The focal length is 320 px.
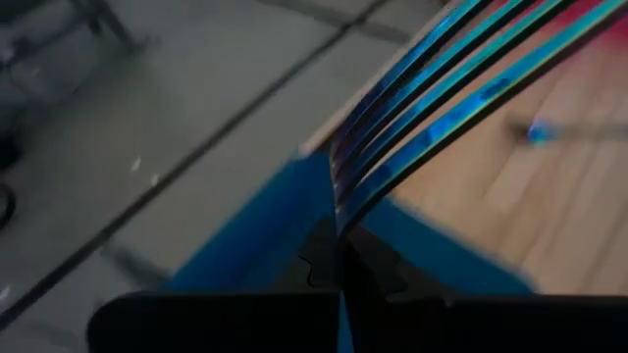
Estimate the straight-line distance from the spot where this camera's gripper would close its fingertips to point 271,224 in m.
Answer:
0.148

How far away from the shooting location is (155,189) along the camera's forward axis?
57.59 inches

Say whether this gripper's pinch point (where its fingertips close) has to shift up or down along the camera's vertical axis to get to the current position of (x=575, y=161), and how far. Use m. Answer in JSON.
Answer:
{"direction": "up", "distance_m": 0.035}

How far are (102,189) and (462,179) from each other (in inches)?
66.43

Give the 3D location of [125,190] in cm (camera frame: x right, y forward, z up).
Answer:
(-90.0, 148.6, -5.2)

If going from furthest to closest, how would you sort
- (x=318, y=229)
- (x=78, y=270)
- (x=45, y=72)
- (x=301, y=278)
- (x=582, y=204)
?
(x=45, y=72) > (x=78, y=270) > (x=582, y=204) > (x=318, y=229) > (x=301, y=278)

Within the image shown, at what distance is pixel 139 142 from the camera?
5.447ft

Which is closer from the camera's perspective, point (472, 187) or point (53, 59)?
point (472, 187)

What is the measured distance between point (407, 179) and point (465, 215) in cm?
5.9

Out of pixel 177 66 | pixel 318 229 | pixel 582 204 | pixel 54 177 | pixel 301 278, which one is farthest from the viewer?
pixel 177 66

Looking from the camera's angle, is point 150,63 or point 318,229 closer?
point 318,229

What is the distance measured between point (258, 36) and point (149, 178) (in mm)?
1158

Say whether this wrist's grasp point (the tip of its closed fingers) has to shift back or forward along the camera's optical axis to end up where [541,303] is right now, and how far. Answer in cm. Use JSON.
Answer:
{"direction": "back", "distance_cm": 7.4}

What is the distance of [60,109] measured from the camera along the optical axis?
1.942 meters

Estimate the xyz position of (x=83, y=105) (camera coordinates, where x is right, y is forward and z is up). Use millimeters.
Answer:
(-1424, 1928, 455)

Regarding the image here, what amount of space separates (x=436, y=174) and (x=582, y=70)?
213 mm

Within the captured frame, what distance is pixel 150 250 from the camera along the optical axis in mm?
1281

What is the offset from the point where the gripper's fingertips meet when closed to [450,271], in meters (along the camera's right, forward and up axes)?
(0.082, 0.106, -0.043)

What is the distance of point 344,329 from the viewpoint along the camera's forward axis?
0.231 meters

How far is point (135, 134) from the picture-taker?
5.584 feet

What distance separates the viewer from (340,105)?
5.200 ft

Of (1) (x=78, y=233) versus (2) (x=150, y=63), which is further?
(2) (x=150, y=63)

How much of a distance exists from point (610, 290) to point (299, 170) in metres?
0.237

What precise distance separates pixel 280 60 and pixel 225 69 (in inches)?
13.48

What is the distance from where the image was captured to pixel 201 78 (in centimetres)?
189.6

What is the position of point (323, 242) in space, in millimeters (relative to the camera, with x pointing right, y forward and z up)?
(2, 82, -16)

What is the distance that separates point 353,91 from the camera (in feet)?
5.332
